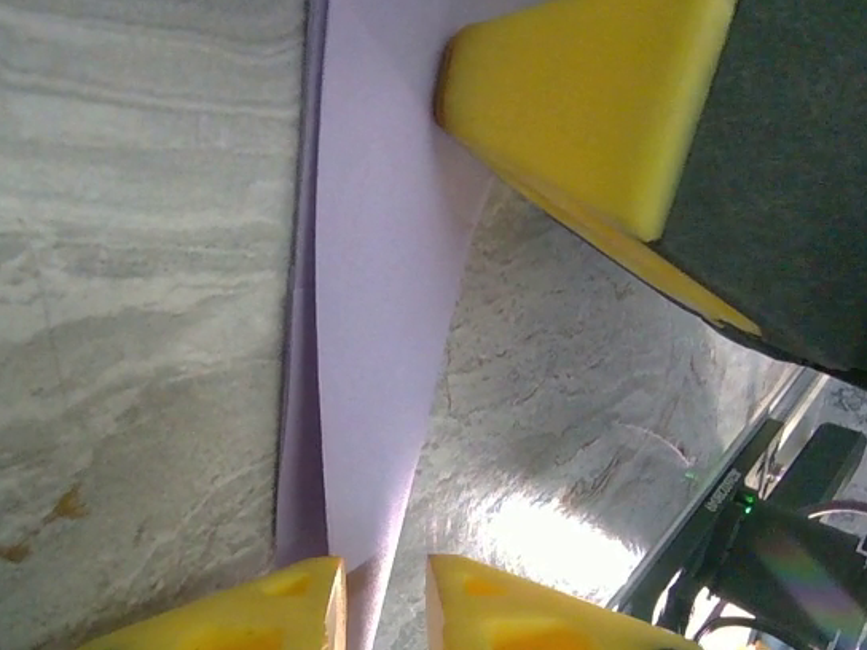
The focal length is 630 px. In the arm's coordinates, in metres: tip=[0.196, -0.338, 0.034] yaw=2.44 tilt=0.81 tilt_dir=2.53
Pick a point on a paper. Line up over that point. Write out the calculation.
Paper: pixel (392, 193)
Spot straight below the gripper: (296, 530)
Gap right in the image ≈ 0.022 m
Gap up in the image ≈ 0.055 m
Image right, in the arm's axes = (cos(yaw), sin(yaw)) = (cos(2.44), sin(2.44)) = (-0.764, 0.645)
Image up, in the arm's axes = (-sin(yaw), cos(yaw)) = (-0.645, -0.764)
Move = gap right * image right + gap up * image up = 0.022 * (-0.764, 0.645) + 0.055 * (-0.645, -0.764) = (-0.052, -0.028) m
Goal = tip + move = (0.196, -0.338) + (-0.052, -0.028) = (0.144, -0.366) m
Length of the move = sqrt((-0.052)^2 + (-0.028)^2) = 0.059 m
Lined up before moving (within 0.02 m)? 0.059 >= 0.02, so no
